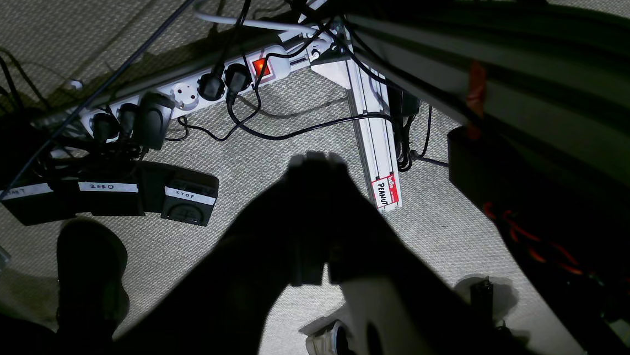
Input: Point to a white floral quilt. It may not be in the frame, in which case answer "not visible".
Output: not visible
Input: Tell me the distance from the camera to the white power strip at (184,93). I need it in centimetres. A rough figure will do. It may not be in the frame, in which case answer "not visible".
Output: 48 centimeters
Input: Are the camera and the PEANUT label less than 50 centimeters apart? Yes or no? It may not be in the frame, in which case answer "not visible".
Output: no
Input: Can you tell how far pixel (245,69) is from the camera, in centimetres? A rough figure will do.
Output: 47 centimeters
